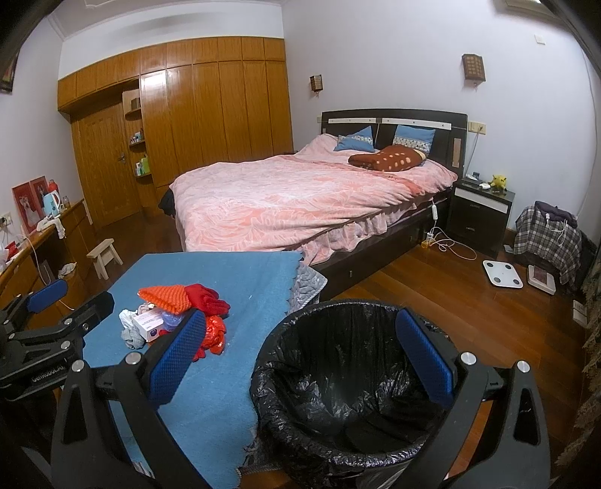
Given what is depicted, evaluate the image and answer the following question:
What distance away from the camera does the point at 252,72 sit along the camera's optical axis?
2.696 m

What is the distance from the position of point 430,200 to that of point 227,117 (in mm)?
2870

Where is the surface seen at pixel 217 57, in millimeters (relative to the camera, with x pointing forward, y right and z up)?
(2286, -1199, 2697)

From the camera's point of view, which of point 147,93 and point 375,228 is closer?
point 375,228

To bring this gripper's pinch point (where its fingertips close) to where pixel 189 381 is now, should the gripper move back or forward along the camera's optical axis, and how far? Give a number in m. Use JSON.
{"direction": "forward", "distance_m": 0.179}

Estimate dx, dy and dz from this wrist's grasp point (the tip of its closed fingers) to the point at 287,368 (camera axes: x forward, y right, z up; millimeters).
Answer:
(223, -24, -170)

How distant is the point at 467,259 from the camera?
1.328m

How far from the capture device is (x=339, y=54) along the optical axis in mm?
2097

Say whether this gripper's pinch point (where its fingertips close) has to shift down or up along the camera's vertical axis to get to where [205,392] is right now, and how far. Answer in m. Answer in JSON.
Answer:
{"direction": "down", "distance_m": 0.199}

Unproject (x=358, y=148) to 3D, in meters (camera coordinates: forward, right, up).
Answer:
(2.094, 0.567, 0.975)

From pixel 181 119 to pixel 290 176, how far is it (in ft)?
7.376

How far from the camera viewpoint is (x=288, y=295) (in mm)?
510

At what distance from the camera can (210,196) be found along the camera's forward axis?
1.039 metres

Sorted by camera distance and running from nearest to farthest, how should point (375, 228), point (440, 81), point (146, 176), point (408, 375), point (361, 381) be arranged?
point (408, 375), point (361, 381), point (375, 228), point (440, 81), point (146, 176)

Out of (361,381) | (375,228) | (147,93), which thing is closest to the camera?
(361,381)

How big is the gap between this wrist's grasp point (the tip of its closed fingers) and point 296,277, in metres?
0.436

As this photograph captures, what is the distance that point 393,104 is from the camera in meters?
1.885

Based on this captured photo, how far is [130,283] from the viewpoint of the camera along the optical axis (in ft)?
1.851

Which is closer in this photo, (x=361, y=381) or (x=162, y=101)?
(x=361, y=381)

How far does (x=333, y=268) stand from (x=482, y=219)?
121.9 cm

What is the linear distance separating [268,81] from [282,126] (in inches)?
31.91

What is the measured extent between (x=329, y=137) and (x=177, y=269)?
2.407m

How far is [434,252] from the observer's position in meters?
1.449

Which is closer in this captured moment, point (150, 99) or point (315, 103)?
point (150, 99)

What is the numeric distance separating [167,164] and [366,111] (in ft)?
8.593

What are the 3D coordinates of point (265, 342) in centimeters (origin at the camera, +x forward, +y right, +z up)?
(35.5, -5.9, -15.9)

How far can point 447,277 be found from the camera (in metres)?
1.205
